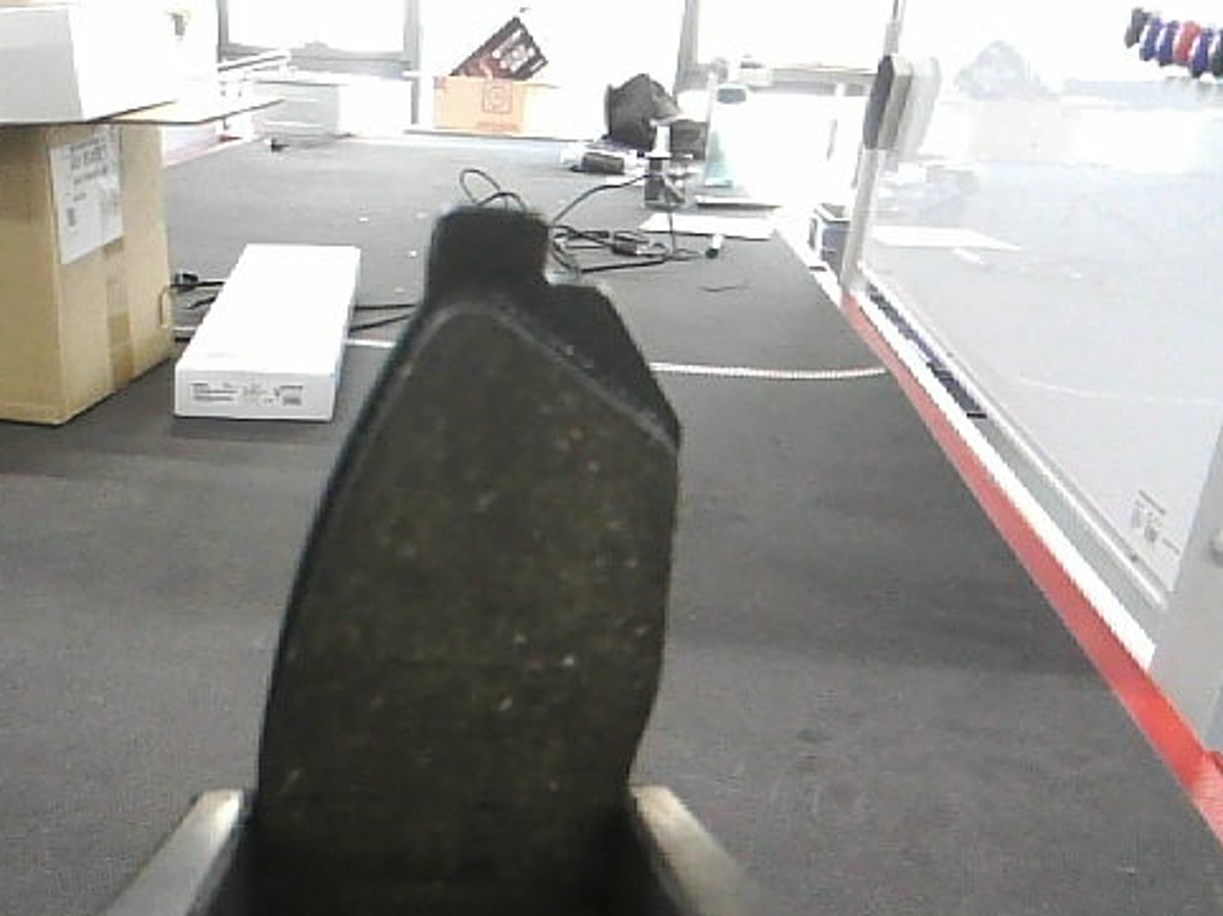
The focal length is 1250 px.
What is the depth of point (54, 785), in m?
0.602
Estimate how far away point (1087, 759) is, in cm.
65.8
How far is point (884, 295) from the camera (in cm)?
162.7
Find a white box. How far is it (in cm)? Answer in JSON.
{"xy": [265, 353], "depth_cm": 114.6}
